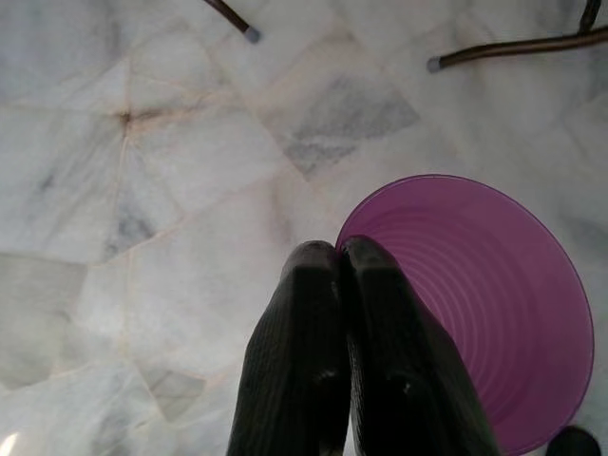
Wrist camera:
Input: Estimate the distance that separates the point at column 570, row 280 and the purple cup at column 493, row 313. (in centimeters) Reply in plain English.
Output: About 3 cm, straight-line.
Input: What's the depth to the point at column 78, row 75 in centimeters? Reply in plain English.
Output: 88 cm.
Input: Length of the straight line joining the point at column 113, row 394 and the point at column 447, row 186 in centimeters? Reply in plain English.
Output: Looks like 82 cm.
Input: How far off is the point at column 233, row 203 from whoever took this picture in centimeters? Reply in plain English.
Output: It's about 78 cm away.
